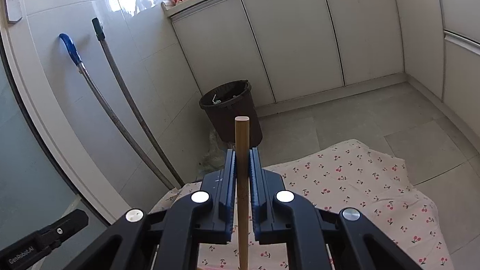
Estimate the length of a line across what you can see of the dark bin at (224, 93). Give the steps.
True size ~ 21.4 cm
Opposite edges: (211, 121), (255, 111)
Size in the image = sqrt((255 - 211)**2 + (121 - 111)**2) = 45 px
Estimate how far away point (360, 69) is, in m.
1.02
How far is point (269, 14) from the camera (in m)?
0.97
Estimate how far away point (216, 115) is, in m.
0.96
